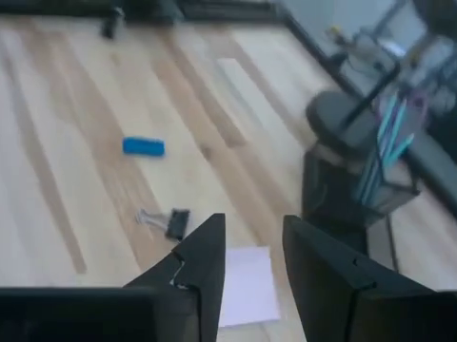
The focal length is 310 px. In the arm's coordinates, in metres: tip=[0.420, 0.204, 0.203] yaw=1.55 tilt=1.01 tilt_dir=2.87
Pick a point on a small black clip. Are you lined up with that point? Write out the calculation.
Small black clip: pixel (172, 222)
Where the gripper would land if lowered vertically: (148, 322)
Error right in the image ≈ 0.012 m
Error up in the image ≈ 0.100 m
Image right, in the arm's axes = (cos(yaw), sin(yaw)) = (cos(1.55), sin(1.55)) = (0.021, 1.000)
Image up, in the arm's axes = (-sin(yaw), cos(yaw)) = (-1.000, 0.021)
Move = error right × image right + error up × image up = 0.012 × (0.021, 1.000) + 0.100 × (-1.000, 0.021) = (-0.100, 0.014) m
Goal = tip + move = (0.420, 0.204) + (-0.100, 0.014) = (0.320, 0.218) m
Distance to move = √((-0.100)² + 0.014²) = 0.101 m
Lined up (within 0.02 m)? 0.101 ≥ 0.02, so no
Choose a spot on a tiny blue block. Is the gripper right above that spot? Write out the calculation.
Tiny blue block: pixel (144, 147)
Where the gripper would land if lowered vertically: (148, 322)
Error right in the image ≈ -0.033 m
Error up in the image ≈ 0.194 m
Image right, in the arm's axes = (cos(yaw), sin(yaw)) = (cos(1.55), sin(1.55)) = (0.021, 1.000)
Image up, in the arm's axes = (-sin(yaw), cos(yaw)) = (-1.000, 0.021)
Move = error right × image right + error up × image up = -0.033 × (0.021, 1.000) + 0.194 × (-1.000, 0.021) = (-0.195, -0.029) m
Goal = tip + move = (0.420, 0.204) + (-0.195, -0.029) = (0.225, 0.175) m
Distance to move = √((-0.195)² + (-0.029)²) = 0.197 m
Lined up (within 0.02 m)? 0.197 ≥ 0.02, so no
